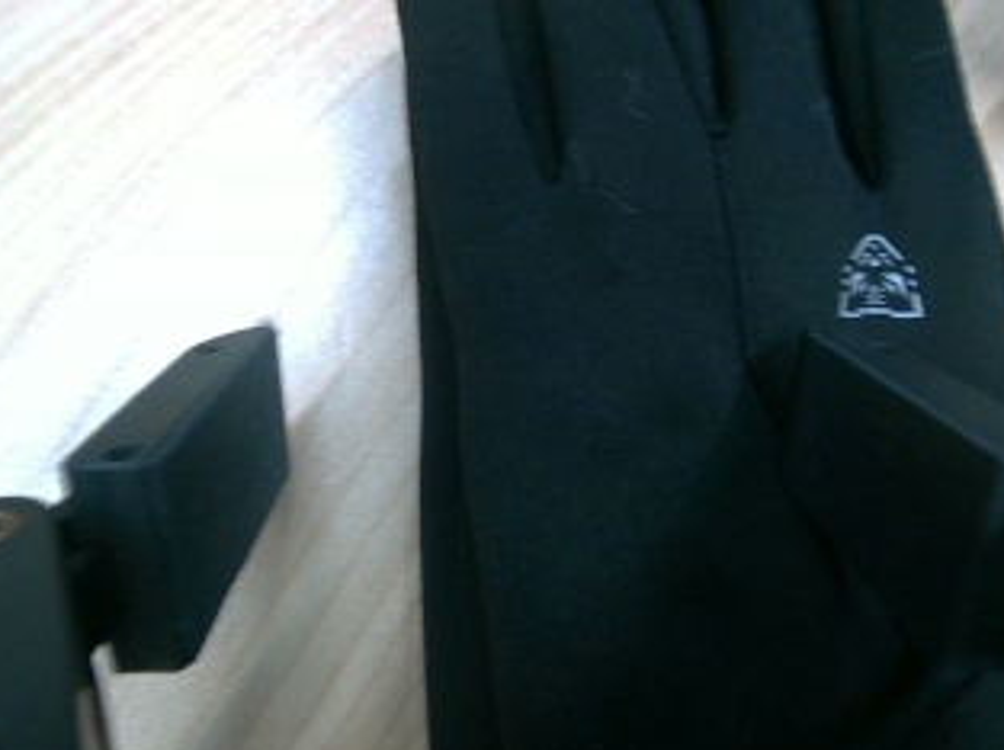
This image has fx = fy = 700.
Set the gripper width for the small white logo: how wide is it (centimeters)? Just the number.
1.1

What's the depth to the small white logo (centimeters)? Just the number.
10.0

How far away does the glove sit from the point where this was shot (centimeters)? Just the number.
10.7

